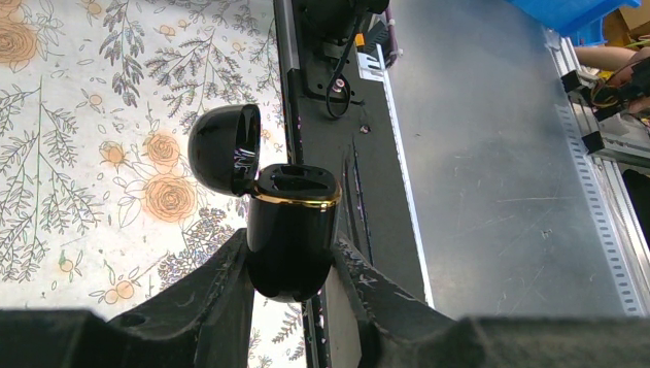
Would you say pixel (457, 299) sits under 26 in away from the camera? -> yep
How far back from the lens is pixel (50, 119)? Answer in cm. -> 31.6 cm
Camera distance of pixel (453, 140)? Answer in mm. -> 547 mm
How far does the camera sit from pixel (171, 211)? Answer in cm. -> 33.9 cm
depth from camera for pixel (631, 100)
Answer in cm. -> 70.2 cm
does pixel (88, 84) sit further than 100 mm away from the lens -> yep
